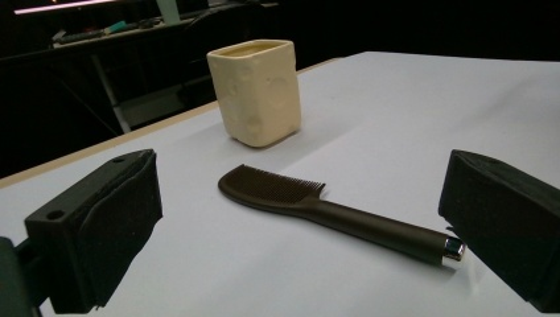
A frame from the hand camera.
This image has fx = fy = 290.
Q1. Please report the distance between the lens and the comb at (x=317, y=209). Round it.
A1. around 9 inches

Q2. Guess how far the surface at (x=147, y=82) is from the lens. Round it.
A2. around 70 inches

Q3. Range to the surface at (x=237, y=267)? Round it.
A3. around 8 inches

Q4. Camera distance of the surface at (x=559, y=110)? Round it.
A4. around 13 inches

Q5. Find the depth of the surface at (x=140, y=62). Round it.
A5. around 68 inches

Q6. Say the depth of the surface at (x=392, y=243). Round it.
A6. around 7 inches

